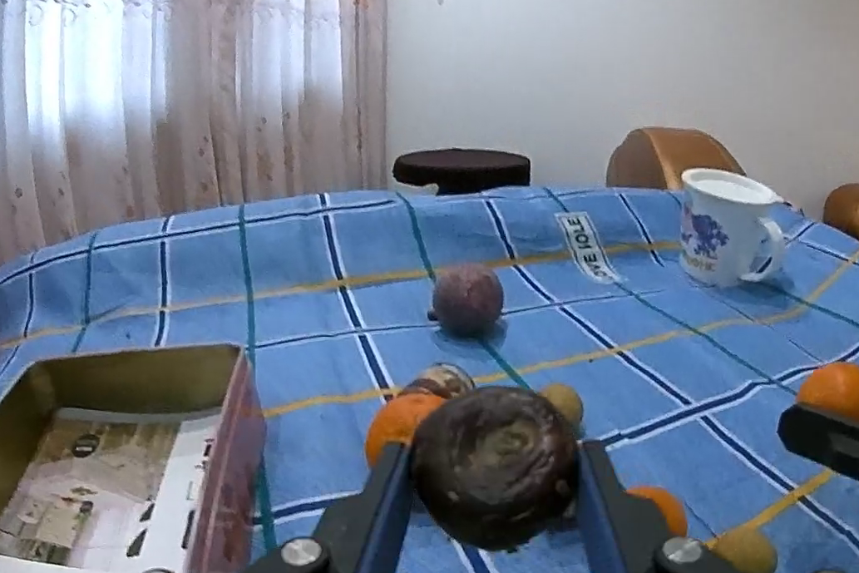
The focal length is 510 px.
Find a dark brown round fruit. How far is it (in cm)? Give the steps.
Position in the image: (496, 454)
Edge pixels: (431, 515), (560, 413)
Size in the image = sqrt((560 - 431)^2 + (515 - 413)^2) = 164 px
Physical size: about 3.8 cm
Distance = focal length * physical size / size in the image = 510 * 3.8 / 164 = 11.8 cm
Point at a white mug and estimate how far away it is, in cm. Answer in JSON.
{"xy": [731, 240], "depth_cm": 43.6}
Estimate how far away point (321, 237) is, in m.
0.421
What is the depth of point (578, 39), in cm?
222.8
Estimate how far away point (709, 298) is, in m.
0.431
